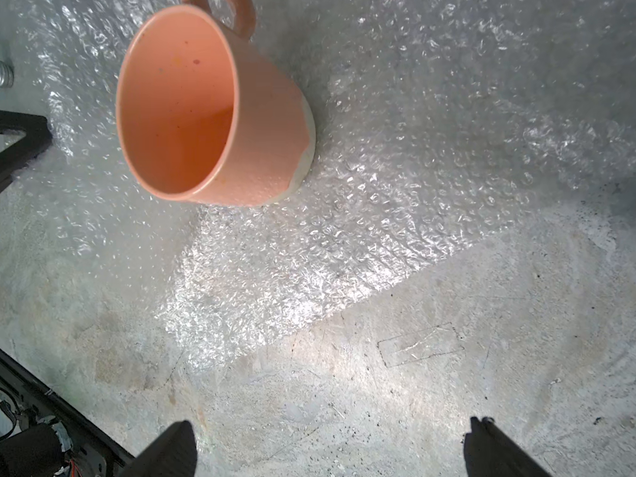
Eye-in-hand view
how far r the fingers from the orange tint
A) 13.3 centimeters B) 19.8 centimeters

B) 19.8 centimeters

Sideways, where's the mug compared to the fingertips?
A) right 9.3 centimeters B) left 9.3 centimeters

B) left 9.3 centimeters

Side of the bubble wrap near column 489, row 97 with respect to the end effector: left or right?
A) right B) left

A) right

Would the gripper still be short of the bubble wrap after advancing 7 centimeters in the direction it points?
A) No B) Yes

B) Yes

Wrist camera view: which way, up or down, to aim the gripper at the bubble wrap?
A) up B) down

A) up

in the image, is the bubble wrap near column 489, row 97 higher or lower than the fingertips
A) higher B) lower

A) higher

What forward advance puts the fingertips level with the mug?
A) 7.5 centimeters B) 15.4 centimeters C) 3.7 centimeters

B) 15.4 centimeters

